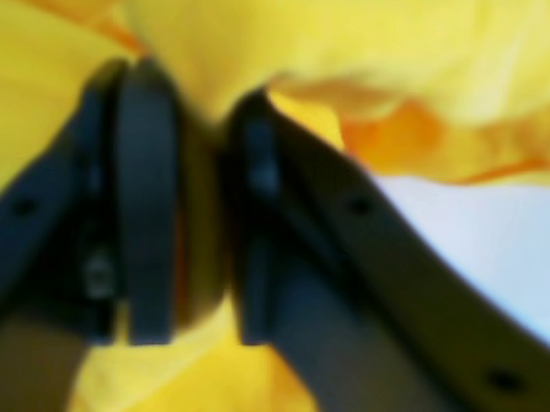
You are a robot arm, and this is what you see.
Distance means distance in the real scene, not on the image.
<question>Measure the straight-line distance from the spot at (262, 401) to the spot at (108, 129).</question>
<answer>11.3 centimeters</answer>
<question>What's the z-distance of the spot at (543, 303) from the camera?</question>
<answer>16.3 centimeters</answer>
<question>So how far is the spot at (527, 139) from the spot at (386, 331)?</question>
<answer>10.3 centimeters</answer>
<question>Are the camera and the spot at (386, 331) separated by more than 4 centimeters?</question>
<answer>yep</answer>
